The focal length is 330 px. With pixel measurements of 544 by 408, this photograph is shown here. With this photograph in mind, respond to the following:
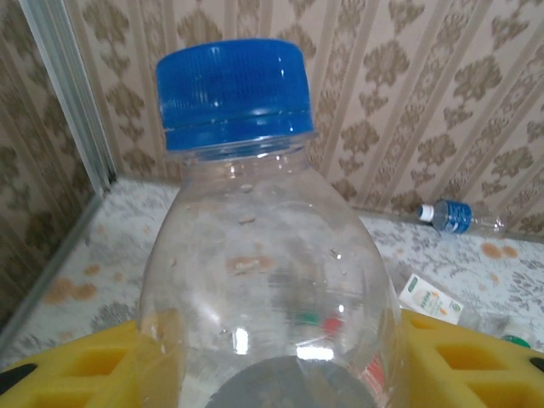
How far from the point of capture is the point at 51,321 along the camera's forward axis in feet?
1.54

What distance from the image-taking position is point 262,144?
0.07 metres

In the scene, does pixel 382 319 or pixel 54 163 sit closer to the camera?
pixel 382 319

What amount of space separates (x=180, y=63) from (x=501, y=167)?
69.0cm

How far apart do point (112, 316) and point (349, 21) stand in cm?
54.5

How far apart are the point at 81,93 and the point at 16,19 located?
0.13 meters

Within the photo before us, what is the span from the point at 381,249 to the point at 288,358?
0.60m

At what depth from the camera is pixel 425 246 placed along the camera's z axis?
2.113ft

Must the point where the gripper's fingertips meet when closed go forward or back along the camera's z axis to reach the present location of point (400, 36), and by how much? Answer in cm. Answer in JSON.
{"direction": "forward", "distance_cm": 37.1}

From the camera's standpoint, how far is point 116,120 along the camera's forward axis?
62.0 centimetres

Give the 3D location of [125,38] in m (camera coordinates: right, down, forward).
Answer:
(-0.232, -0.257, 0.509)

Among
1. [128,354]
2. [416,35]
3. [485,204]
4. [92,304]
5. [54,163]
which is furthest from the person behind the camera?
[485,204]

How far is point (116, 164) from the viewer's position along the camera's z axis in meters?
0.70

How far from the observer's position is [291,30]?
1.561 ft

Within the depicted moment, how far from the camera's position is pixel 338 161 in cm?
63.7

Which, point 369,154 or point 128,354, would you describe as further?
point 369,154

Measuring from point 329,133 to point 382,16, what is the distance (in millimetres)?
199

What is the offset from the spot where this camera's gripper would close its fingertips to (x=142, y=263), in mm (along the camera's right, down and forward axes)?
(-222, 64, 455)

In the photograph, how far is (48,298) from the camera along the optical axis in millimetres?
492

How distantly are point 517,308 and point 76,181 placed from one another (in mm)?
839

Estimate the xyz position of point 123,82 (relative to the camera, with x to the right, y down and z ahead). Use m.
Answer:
(-0.259, -0.209, 0.562)

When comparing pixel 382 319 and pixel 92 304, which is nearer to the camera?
pixel 382 319

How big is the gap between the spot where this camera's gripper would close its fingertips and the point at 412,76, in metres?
0.52

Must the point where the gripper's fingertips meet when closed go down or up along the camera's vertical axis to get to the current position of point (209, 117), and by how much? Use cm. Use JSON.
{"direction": "up", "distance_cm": 5.3}

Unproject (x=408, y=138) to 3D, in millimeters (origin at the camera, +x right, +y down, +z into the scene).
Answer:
(235, -117, 582)

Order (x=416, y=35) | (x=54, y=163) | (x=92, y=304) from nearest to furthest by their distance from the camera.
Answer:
1. (x=416, y=35)
2. (x=92, y=304)
3. (x=54, y=163)

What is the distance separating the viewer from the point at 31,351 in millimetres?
442
